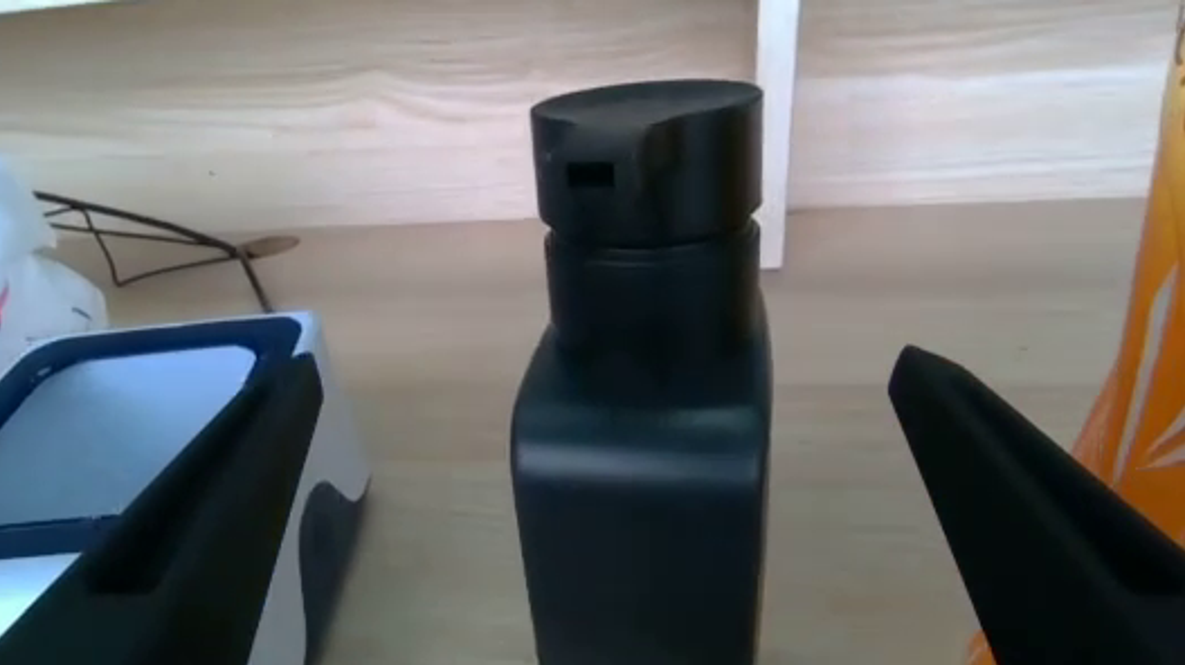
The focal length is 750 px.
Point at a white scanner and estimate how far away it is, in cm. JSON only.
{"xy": [88, 486], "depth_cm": 17.9}
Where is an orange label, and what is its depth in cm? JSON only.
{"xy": [1168, 338], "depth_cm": 11.4}
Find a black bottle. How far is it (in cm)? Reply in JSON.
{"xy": [644, 450], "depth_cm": 9.5}
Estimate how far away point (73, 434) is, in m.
0.199
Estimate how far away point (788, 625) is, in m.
0.201
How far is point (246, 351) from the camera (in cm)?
22.1
